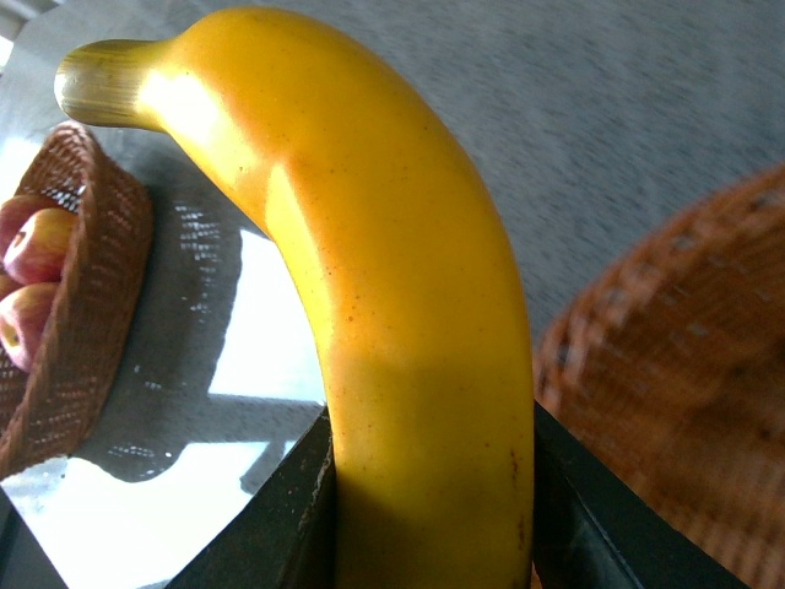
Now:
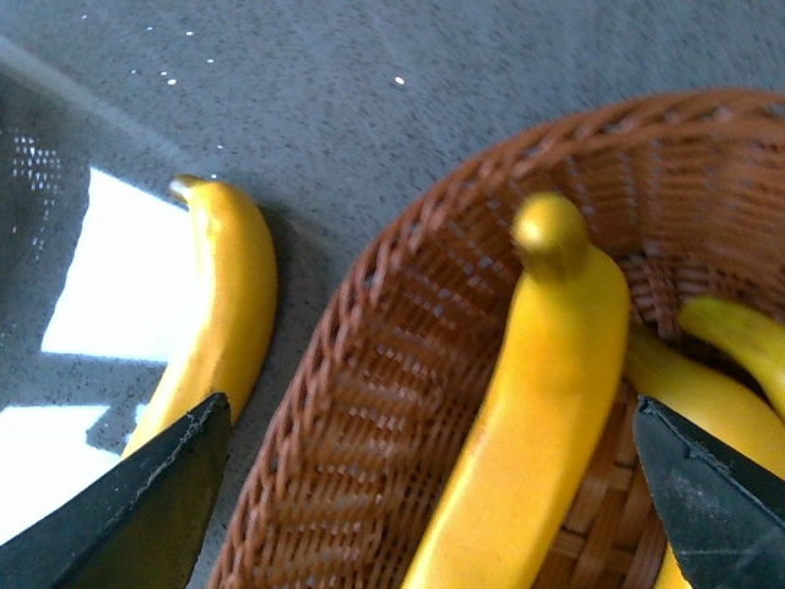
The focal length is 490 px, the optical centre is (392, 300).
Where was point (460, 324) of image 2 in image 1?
[668, 405]
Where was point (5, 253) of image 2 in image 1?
[178, 321]
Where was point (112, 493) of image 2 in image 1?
on the gripper
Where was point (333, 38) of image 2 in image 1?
[476, 88]
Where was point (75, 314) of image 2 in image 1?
[238, 379]
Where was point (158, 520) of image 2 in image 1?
on the gripper
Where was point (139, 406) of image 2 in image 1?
hidden
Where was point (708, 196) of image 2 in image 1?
out of view
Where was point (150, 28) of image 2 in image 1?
hidden
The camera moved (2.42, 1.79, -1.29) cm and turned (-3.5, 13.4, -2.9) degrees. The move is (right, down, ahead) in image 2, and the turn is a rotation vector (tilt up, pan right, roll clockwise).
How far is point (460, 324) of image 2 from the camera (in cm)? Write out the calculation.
Match in image 1: (668, 405)
Lens distortion: small
With the camera's turn undone = (668, 405) rotated by (3.5, -13.4, 2.9) degrees = (526, 375)
Disparity in x = 526 - 460 = 66 px
Pixels from centre = 526 - 392 = 134 px
Depth = (focal length · move right - pixels from centre · move ahead) / disparity = (490 · 2.42 - 134 · (-1.29)) / 66 = (1185.8 - (-172.86)) / 66 = 1358.66 / 66 = 20.6 cm
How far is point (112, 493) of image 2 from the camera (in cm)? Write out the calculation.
Match in image 1: it moves with the camera, so can't triangulate
Estimated depth ≈ 6.9 cm
